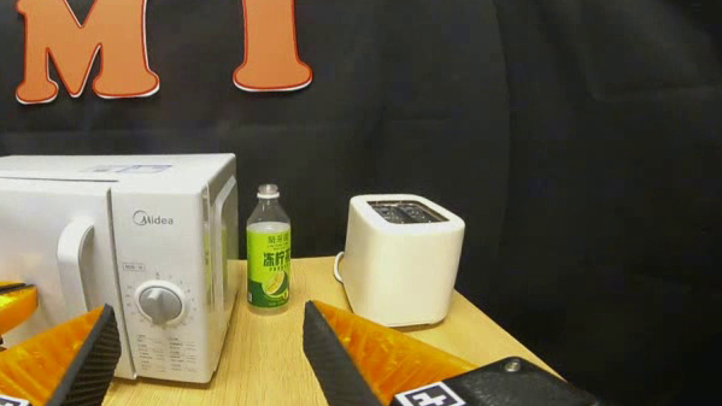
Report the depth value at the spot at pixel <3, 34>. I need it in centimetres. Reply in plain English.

47.5 centimetres from the camera.

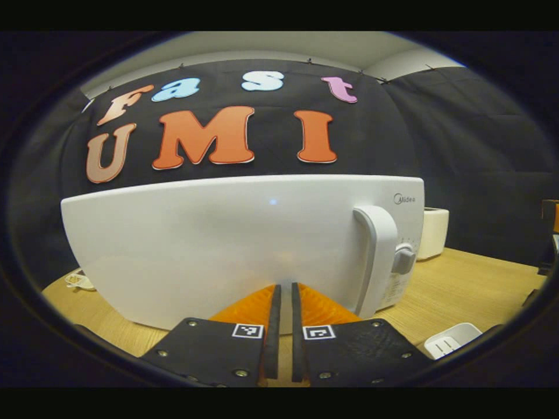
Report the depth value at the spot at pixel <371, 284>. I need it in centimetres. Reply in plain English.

13.0 centimetres from the camera.

